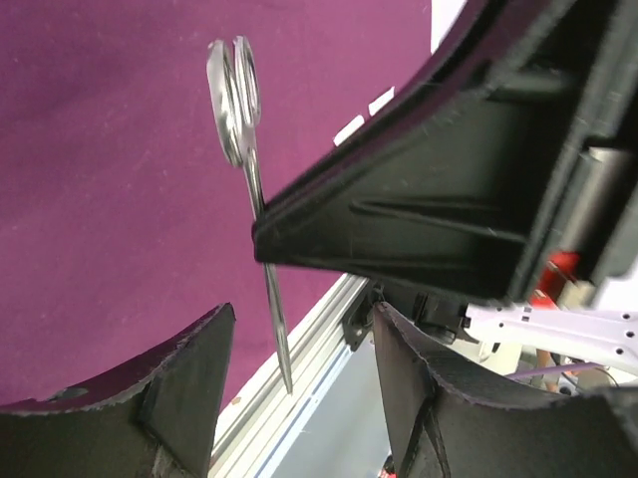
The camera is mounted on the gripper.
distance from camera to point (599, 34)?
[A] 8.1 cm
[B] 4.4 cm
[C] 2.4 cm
[A]
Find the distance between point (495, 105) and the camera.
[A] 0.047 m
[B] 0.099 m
[B]
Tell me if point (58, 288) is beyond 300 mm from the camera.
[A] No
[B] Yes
[A]
